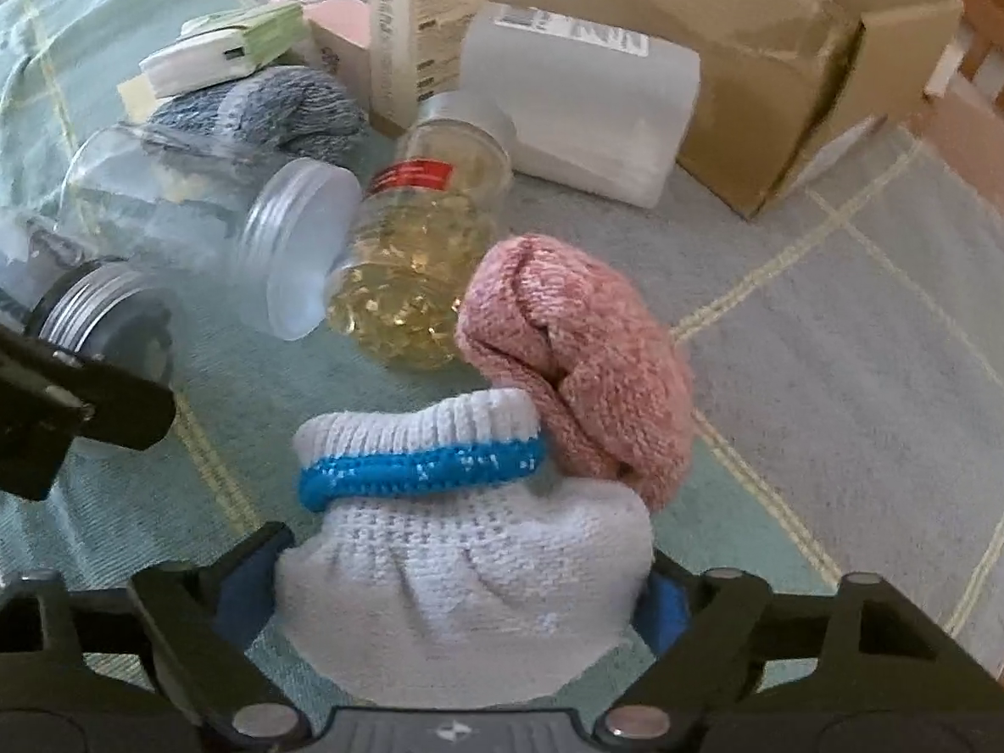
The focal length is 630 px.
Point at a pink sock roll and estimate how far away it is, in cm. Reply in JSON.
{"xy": [577, 362], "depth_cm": 11.6}
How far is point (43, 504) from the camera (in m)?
0.153
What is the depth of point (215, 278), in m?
0.165
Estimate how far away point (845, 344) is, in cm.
20.6
